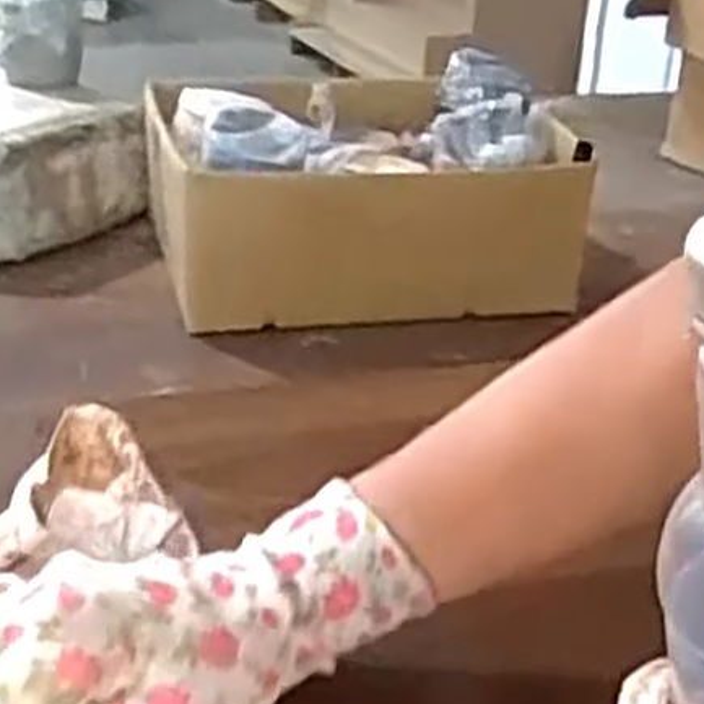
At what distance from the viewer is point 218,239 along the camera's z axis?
0.886 meters

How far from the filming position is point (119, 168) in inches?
42.50

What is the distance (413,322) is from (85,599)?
2.003 feet

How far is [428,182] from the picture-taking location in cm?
89.7

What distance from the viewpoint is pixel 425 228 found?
915 millimetres

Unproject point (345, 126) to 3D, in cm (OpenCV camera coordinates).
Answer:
(-0.6, -19.5, 110.9)

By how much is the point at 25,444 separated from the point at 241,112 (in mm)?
421

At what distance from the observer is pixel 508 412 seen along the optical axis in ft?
1.342

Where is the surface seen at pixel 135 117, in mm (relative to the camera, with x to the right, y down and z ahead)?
(-183, -198, 1088)

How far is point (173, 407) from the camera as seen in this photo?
1.882 feet

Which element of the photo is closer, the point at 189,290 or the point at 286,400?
the point at 286,400

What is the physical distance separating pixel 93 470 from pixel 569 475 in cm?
18.2

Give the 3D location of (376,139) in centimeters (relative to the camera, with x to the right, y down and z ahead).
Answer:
(2.1, -18.5, 112.1)

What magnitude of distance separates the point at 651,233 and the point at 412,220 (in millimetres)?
357

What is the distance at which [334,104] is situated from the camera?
1089mm

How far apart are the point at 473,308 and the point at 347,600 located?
0.590m

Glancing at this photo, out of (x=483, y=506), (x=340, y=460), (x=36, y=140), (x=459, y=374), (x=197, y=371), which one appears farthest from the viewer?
(x=36, y=140)

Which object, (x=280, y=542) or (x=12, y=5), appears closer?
(x=280, y=542)

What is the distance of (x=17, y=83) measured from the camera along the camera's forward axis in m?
1.106

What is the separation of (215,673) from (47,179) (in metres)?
0.680

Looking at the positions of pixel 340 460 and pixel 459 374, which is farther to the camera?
pixel 459 374

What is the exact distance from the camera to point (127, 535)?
1.464ft

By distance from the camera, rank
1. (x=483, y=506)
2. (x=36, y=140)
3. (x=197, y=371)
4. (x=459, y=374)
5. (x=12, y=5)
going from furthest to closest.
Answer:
(x=12, y=5) → (x=36, y=140) → (x=197, y=371) → (x=459, y=374) → (x=483, y=506)
